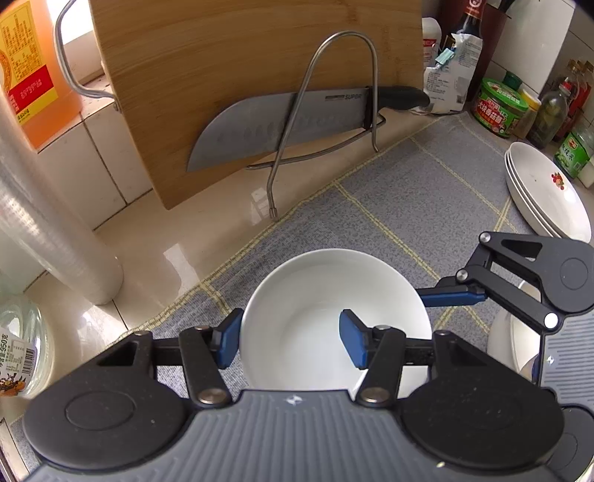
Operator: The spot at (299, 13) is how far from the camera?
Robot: 15.0 centimetres
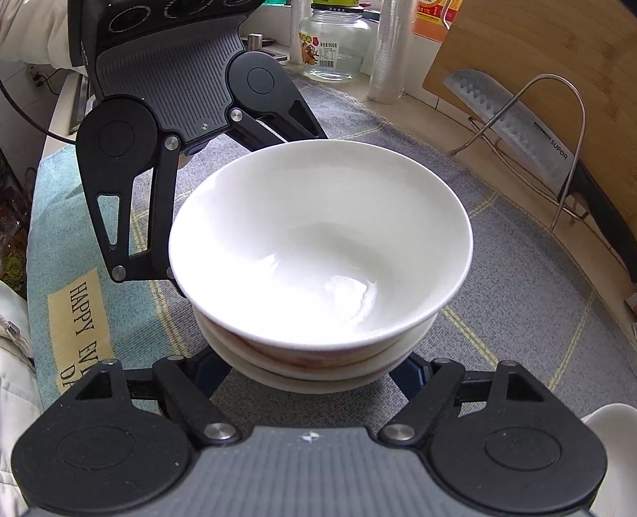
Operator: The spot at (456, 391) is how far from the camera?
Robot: 7.7 centimetres
